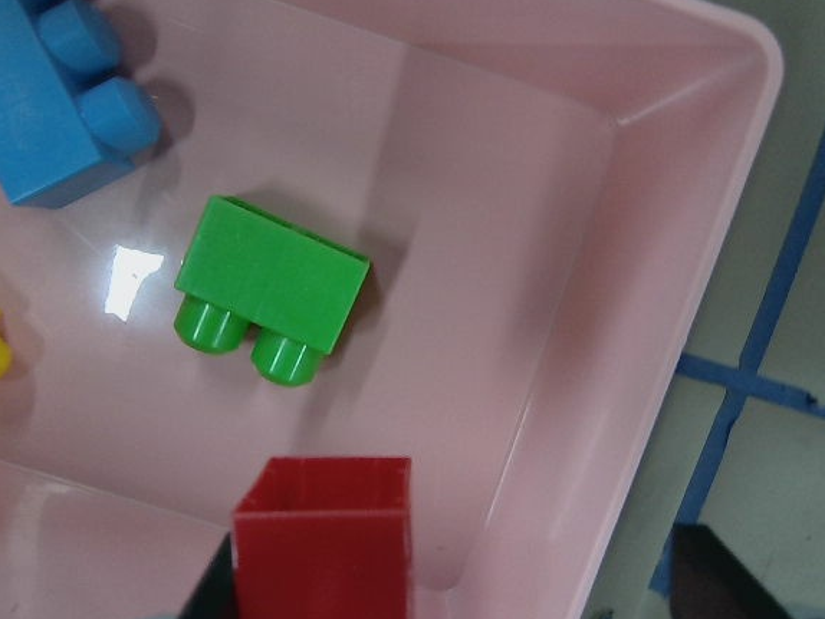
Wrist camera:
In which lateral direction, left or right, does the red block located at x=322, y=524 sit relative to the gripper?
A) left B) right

A)

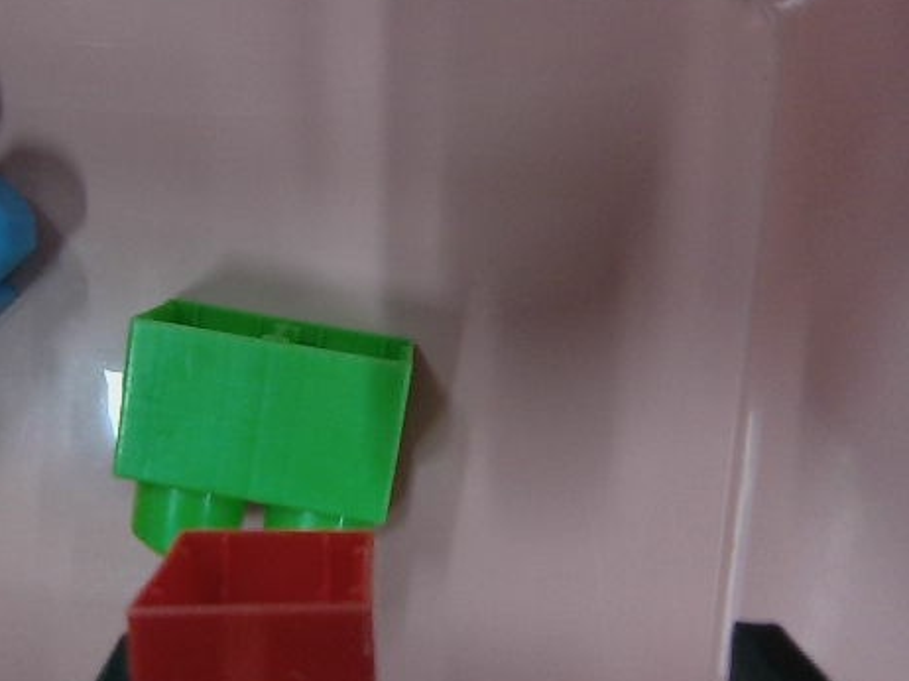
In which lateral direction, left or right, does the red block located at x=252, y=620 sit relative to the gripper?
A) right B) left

B)

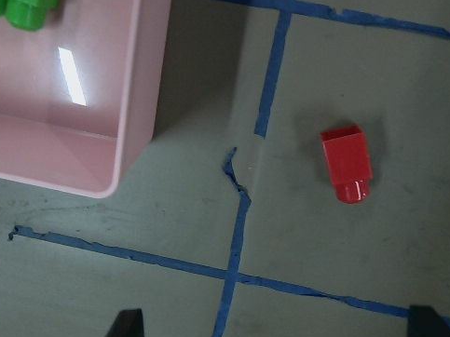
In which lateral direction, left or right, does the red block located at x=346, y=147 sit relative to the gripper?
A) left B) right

B)

